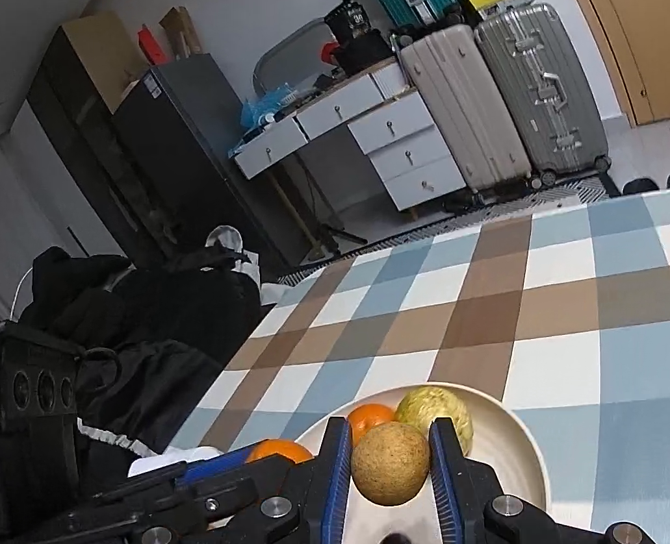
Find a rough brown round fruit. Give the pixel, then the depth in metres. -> (391, 465), 0.11 m
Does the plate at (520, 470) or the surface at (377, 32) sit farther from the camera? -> The surface at (377, 32)
